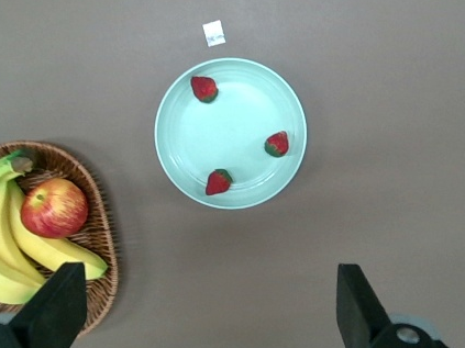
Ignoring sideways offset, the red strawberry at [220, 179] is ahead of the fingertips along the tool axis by 0.384 m.
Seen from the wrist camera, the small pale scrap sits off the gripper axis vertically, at 0.136 m up.
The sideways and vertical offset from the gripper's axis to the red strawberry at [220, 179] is 0.015 m left and 0.059 m down.
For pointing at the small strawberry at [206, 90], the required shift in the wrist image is up.
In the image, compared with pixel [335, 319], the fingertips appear higher.
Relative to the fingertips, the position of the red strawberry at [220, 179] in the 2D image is higher.
